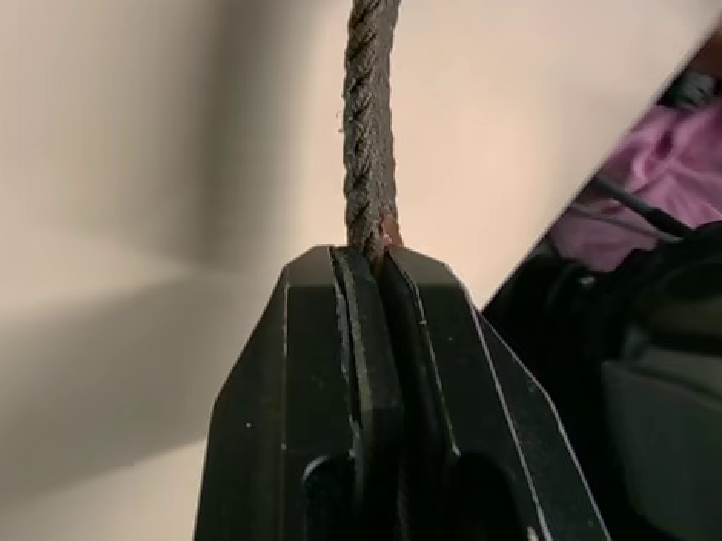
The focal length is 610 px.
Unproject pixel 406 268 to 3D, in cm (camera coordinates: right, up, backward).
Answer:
(0.6, 0.0, -7.7)

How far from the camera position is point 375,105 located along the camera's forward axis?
8.8cm

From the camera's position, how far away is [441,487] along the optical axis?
2.29 inches

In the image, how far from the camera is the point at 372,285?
0.077 m

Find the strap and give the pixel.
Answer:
[369, 106]

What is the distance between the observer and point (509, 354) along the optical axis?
0.069m

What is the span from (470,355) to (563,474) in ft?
0.047

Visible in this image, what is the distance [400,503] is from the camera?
0.214 feet

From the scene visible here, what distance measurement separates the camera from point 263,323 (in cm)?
7.0

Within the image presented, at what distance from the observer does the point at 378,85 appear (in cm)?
8.8

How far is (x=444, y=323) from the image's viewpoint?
69mm

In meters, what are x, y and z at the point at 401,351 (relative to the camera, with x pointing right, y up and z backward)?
(0.004, -0.009, -0.069)

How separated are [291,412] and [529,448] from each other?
0.91 inches
